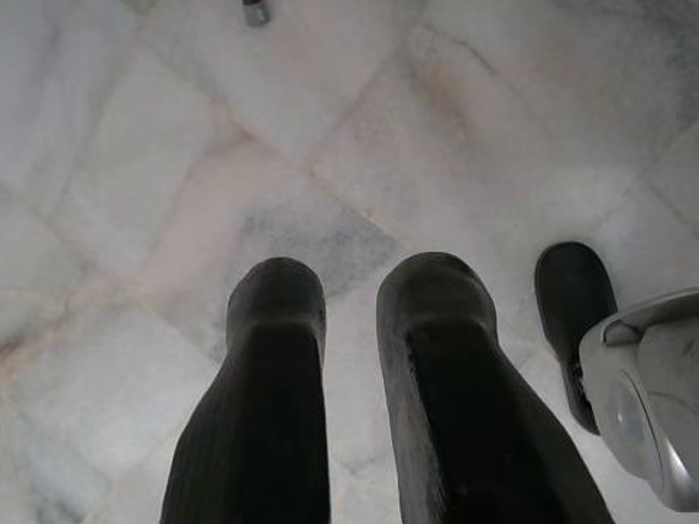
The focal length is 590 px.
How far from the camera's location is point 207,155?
60.1cm

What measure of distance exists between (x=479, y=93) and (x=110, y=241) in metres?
0.41

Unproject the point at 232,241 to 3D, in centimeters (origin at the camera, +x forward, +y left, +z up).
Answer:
(60.5, 12.2, 2.2)

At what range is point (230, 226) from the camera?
1.982 feet

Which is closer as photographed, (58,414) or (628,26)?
(628,26)

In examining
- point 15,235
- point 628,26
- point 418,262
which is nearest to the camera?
point 418,262

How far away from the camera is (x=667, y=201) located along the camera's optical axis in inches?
21.68

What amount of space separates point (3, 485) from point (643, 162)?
0.77 meters

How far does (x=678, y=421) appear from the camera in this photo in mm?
234

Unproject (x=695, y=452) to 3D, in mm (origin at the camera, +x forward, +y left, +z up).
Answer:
(221, -124, -69)

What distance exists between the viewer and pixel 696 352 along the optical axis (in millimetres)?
236

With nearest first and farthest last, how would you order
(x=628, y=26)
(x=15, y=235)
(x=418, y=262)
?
(x=418, y=262) → (x=628, y=26) → (x=15, y=235)

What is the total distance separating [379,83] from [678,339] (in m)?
0.39

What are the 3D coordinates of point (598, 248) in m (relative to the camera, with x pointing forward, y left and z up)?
(0.562, -0.229, 0.013)

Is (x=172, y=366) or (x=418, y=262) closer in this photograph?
(x=418, y=262)

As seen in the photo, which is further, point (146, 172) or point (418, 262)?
point (146, 172)

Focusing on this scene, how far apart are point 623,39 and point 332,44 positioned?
0.26 m

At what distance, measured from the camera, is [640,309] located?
0.35m

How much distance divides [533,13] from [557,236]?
20.6 centimetres

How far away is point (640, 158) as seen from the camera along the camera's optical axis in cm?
55.1

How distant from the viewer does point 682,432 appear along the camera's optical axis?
0.752 ft

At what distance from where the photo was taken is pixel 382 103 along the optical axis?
574mm

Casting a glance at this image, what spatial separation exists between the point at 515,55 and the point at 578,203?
148 mm
